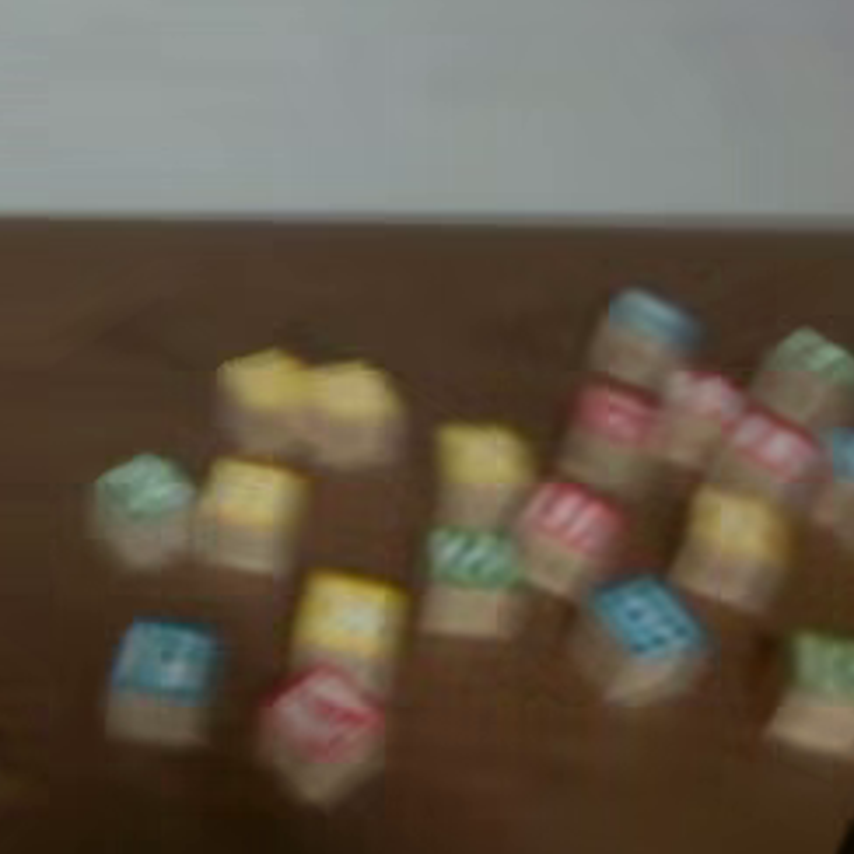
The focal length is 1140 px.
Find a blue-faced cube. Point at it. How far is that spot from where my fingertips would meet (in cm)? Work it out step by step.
Where the fingertips would meet: at (270, 846), depth ≈ 9.5 cm
Blue-faced cube: at (642, 638), depth ≈ 41.0 cm
Forward = object depth - fingertip depth = 41.0 - 9.5 = 31.5 cm
Right of the fingertips ≈ 13.1 cm
Down from the fingertips ≈ 3.7 cm
Distance = √(forward² + right² + down²) = √(31.5² + 13.1² + 3.7²) = 34.3 cm
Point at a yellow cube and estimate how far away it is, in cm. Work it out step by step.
Pixel: (355, 610)
Edge pixels: (300, 617), (398, 642)
Size in the image = √((398 - 300)² + (642 - 617)²) = 101 px
Real size ≈ 3.8 cm
Depth = focal length · real size / size in the image = 1140 · 3.8 / 101 = 42.9 cm
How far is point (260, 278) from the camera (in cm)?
59.7
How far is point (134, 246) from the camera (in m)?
0.611
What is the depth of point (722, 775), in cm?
40.8
